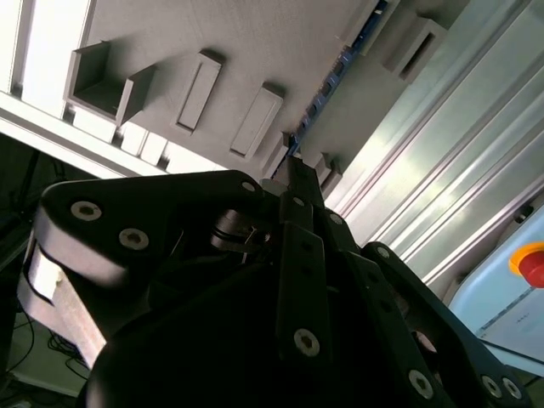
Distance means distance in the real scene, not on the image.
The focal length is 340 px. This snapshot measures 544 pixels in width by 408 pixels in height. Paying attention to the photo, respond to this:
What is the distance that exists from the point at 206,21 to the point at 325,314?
8.16 inches

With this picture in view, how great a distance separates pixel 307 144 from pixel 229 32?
96 millimetres

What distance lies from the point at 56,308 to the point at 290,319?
56mm

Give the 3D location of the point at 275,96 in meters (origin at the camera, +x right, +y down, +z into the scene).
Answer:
(0.003, -0.072, 0.230)

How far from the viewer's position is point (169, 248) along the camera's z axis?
8.3 centimetres

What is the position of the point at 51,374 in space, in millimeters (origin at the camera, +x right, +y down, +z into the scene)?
(-1144, 900, 1735)

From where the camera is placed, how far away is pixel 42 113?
26.2cm

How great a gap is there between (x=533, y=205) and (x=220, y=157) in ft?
0.852

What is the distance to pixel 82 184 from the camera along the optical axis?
0.083 meters

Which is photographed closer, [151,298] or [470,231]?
[151,298]

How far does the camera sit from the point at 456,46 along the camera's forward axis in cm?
22.6

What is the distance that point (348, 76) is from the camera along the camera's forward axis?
0.232 meters

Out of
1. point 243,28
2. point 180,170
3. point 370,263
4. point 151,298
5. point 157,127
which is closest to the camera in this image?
point 151,298

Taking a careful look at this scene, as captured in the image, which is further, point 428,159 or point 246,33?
point 428,159

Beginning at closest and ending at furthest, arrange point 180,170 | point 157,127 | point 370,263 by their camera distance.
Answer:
point 370,263 → point 157,127 → point 180,170

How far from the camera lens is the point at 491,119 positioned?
25.1 cm

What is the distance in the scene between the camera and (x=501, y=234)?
0.302 meters

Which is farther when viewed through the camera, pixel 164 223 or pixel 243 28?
pixel 243 28

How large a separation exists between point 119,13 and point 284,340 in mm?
236

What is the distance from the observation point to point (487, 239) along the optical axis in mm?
306

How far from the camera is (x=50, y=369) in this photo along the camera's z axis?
1.708 metres

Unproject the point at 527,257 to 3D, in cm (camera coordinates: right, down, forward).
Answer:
(20.6, 4.5, 26.8)

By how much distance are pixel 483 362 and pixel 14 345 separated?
211.2 cm
